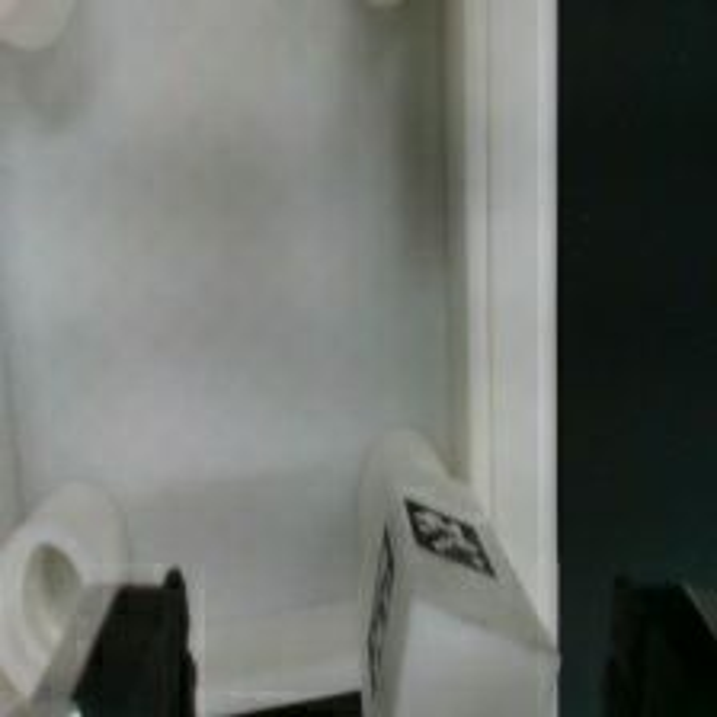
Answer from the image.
the point at column 296, row 446 distance from lens:
181 mm
real distance the point at column 296, row 446 to the point at column 187, row 446:
38 mm
the point at column 523, row 488 depth from viewpoint:
161 mm
distance between the point at column 523, row 488 and the point at column 497, row 504:
9 mm
the point at column 187, row 446 depth from viewpoint:
178 mm
measured depth of the point at column 558, row 232:
180 mm
the point at column 628, row 292 distance to camera:
185 mm
